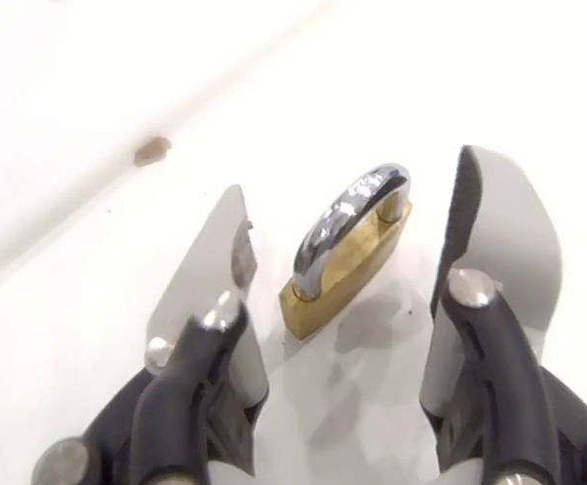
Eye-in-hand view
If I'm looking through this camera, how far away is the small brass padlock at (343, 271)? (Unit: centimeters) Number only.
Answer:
12.7
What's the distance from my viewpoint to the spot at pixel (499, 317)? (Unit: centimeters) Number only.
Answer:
7.4
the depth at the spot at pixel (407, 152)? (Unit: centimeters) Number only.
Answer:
17.7
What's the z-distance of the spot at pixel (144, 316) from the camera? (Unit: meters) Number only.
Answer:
0.158
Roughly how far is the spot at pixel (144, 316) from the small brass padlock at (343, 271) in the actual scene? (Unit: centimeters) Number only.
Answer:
6.9
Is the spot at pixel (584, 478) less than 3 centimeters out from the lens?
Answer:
no
